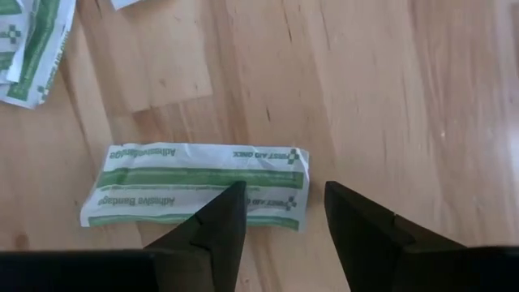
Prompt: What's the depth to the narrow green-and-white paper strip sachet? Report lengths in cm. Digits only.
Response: 10.6

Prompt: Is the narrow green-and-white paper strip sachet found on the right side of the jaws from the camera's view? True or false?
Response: False

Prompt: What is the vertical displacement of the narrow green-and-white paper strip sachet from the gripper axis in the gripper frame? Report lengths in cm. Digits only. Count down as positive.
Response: -0.3

